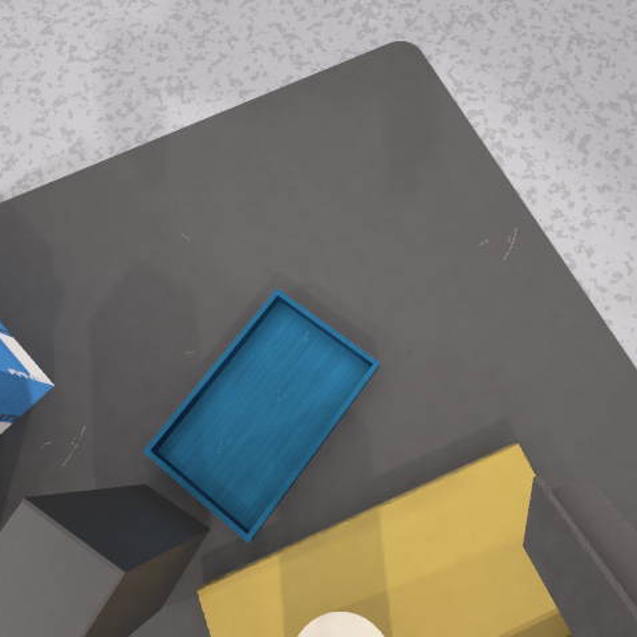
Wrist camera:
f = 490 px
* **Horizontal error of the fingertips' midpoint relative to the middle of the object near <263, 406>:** 4 cm
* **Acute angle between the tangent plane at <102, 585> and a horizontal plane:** 1 degree
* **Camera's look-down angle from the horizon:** 73 degrees
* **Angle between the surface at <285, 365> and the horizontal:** 0 degrees
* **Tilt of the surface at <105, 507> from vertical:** 0 degrees
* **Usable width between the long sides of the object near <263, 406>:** 5 cm
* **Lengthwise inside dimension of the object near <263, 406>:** 8 cm
